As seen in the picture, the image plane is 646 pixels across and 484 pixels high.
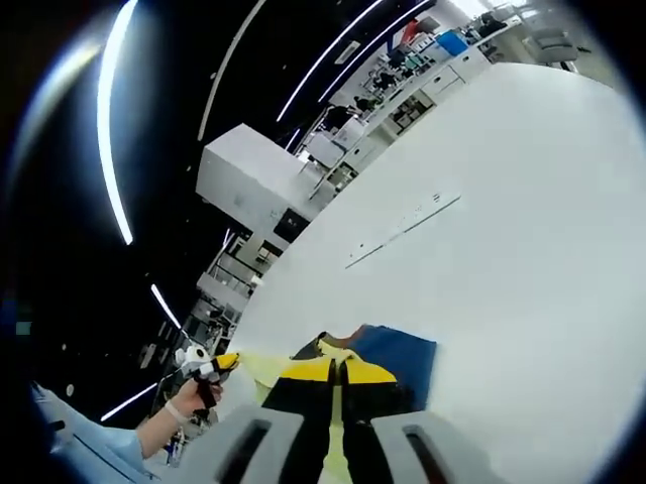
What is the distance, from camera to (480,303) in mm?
163

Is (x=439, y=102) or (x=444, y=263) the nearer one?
(x=444, y=263)

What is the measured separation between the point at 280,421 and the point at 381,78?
5.89m

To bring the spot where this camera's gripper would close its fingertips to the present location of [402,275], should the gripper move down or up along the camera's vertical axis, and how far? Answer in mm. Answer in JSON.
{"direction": "up", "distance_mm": 30}

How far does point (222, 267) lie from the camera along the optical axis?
224.69 inches

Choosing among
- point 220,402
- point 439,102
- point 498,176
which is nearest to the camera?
point 498,176

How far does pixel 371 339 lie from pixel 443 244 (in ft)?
0.50

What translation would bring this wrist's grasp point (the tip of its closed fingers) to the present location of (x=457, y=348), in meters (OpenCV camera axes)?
(0.102, 0.027, 0.031)

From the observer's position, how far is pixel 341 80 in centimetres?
469.9

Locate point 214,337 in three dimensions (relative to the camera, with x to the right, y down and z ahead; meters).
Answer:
(-3.075, 2.040, 4.599)

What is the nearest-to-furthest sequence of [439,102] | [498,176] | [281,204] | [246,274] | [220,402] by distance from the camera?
[498,176]
[220,402]
[439,102]
[281,204]
[246,274]

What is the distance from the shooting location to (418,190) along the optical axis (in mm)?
389

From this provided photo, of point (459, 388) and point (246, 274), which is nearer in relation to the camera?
point (459, 388)

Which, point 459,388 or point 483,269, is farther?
point 483,269

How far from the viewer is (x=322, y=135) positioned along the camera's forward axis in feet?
6.68

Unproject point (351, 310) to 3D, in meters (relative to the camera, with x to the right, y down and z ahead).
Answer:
(0.030, 0.088, 0.353)

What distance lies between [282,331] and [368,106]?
17.644ft

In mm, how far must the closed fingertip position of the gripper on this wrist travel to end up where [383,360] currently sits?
113

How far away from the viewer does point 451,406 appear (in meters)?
0.12

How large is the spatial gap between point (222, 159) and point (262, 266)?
12.813 ft

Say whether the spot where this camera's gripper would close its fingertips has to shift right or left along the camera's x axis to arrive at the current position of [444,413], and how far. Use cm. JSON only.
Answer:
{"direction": "right", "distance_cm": 8.2}

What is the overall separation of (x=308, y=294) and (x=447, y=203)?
1.383ft

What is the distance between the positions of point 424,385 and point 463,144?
422 mm

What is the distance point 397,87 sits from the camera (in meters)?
3.71

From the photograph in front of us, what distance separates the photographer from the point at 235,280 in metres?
5.80

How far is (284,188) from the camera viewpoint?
272.1 centimetres

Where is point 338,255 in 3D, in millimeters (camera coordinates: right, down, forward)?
(12, -7, 553)
